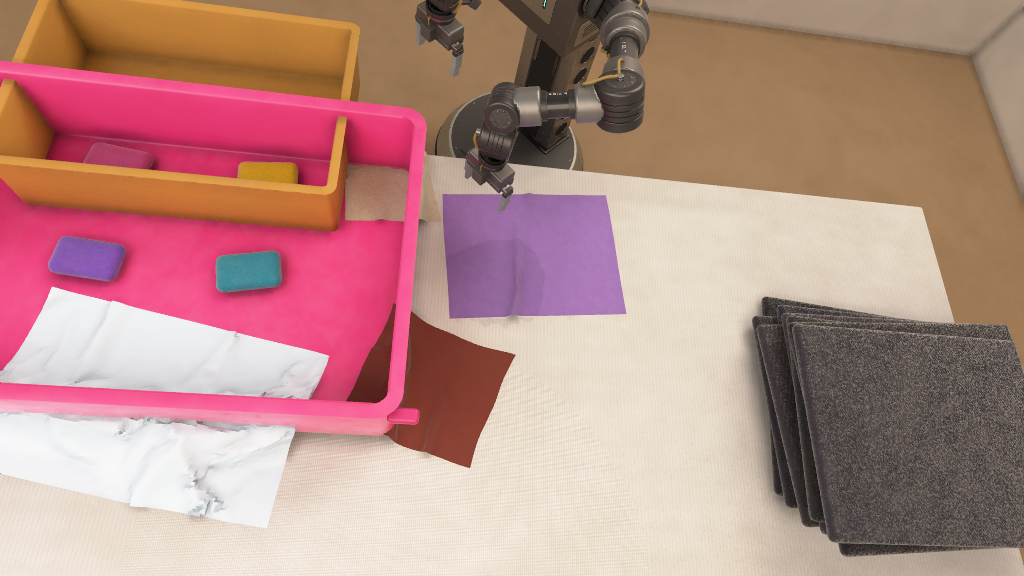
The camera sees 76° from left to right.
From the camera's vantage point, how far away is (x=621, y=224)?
174.2cm

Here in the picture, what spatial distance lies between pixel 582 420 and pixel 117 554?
97.0cm

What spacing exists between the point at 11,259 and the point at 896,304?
7.090 feet

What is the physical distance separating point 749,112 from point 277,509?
260.8 centimetres

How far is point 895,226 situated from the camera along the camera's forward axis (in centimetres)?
188.6

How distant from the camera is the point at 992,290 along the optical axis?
279.9cm

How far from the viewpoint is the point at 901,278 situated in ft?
5.948

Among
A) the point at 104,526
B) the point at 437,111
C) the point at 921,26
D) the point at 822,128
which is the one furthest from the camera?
the point at 921,26

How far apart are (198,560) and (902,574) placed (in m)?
1.501

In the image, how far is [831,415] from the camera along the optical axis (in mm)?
1388

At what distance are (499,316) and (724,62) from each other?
217.1 centimetres

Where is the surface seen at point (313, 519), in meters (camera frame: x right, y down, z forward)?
(-0.402, 0.469, 1.332)

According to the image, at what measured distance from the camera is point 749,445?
154.3 centimetres

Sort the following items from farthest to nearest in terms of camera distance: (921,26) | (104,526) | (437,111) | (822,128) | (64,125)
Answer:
(921,26)
(822,128)
(437,111)
(64,125)
(104,526)

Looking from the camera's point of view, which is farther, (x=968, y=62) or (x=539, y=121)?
(x=968, y=62)

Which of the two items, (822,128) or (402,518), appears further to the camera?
(822,128)

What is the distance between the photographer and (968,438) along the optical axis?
4.646ft

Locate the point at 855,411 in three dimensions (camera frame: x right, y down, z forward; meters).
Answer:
(0.732, 0.263, 1.400)

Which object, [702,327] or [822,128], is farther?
[822,128]

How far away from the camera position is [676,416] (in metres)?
1.544

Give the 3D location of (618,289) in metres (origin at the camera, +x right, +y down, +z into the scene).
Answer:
(0.269, 0.004, 1.658)

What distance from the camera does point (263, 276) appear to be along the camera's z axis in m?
1.471

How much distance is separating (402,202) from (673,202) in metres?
0.733
